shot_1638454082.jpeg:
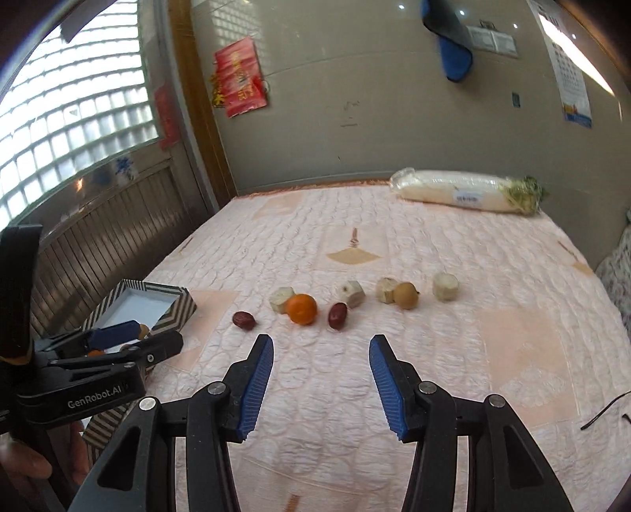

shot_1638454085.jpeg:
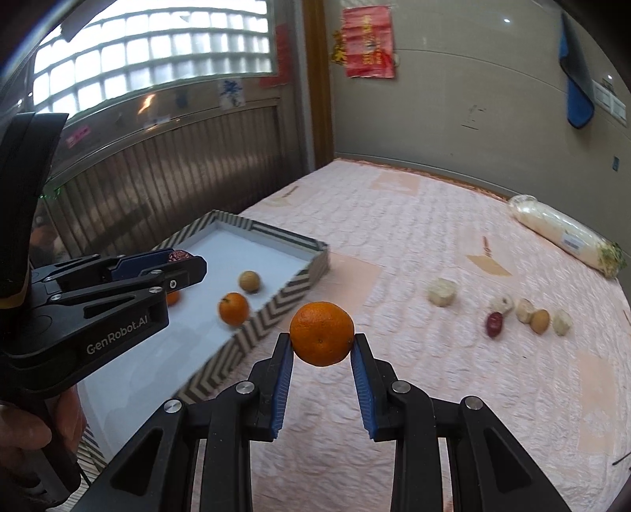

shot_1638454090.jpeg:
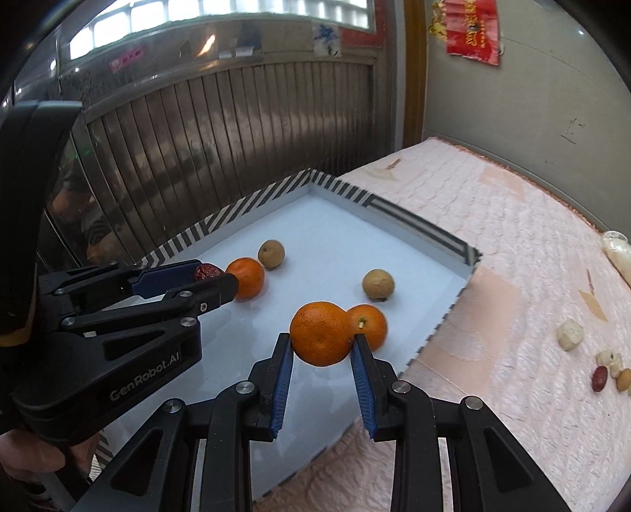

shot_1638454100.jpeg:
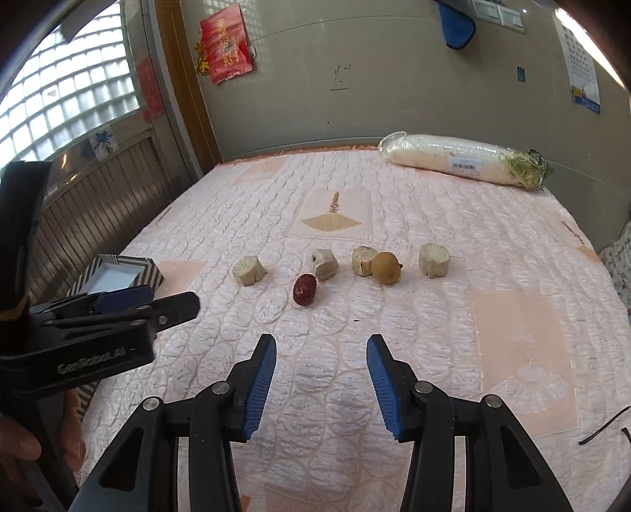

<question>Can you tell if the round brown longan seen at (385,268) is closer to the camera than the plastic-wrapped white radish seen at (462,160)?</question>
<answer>yep</answer>
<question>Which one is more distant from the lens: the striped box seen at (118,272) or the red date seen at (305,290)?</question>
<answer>striped box</answer>
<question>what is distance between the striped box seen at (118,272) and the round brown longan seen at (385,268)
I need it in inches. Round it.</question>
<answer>16</answer>
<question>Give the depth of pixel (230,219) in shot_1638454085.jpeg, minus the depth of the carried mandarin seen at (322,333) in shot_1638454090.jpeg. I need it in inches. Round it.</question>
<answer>9</answer>
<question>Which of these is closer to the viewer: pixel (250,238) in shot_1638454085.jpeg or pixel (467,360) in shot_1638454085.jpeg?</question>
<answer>pixel (467,360) in shot_1638454085.jpeg</answer>
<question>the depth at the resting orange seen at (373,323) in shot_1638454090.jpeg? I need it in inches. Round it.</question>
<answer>6</answer>
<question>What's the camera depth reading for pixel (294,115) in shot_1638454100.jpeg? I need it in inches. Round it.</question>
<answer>24</answer>
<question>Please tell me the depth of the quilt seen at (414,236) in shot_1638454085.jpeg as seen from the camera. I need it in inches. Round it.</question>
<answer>13</answer>
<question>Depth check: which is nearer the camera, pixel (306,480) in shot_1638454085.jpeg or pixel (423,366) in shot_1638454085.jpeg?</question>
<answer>pixel (306,480) in shot_1638454085.jpeg</answer>
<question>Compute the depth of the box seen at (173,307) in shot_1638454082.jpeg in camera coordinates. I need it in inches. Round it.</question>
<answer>11</answer>
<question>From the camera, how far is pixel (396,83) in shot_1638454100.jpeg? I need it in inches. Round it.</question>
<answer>19</answer>
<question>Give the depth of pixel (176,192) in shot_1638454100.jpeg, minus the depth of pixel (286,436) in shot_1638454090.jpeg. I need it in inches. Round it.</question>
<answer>21</answer>
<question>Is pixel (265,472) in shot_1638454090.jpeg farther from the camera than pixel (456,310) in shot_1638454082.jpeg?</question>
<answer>nope</answer>
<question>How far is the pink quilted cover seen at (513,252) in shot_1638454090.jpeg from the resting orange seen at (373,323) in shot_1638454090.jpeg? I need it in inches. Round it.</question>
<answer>9</answer>
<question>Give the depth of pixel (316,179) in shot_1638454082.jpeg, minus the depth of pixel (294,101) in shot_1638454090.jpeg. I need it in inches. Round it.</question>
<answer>16</answer>
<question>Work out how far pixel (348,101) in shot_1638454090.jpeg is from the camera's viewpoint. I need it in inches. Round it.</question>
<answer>17</answer>
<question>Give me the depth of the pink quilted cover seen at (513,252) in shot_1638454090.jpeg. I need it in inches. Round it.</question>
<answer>9</answer>
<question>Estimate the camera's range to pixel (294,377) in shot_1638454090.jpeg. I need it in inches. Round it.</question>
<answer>6</answer>
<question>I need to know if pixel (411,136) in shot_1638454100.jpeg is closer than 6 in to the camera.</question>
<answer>nope</answer>
